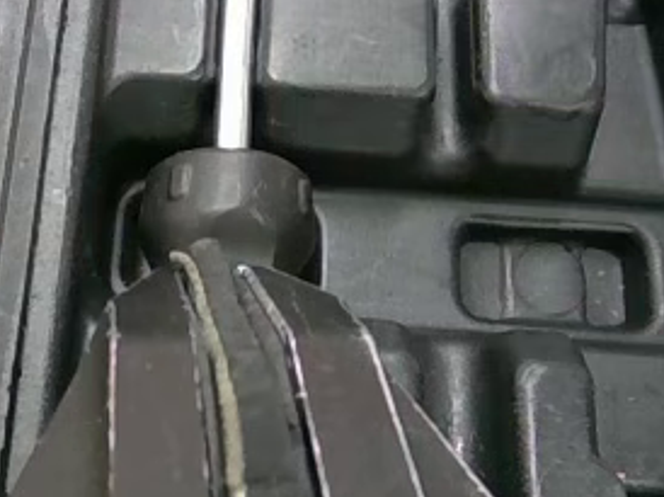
quick check: the screwdriver at x=229, y=195 or point x=272, y=398 closer to cam? Tell me briefly. Answer: Point x=272, y=398 is the nearer one.
Which is farther away in this picture, point x=500, y=280 or point x=35, y=216? Tell me briefly. Answer: Point x=500, y=280.
Which lies at the greater depth: point x=231, y=197 or point x=454, y=461? Tell me briefly. Answer: It's point x=231, y=197.
Is point x=536, y=328 less than 20 centimeters from the camera? Return a boolean. Answer: true
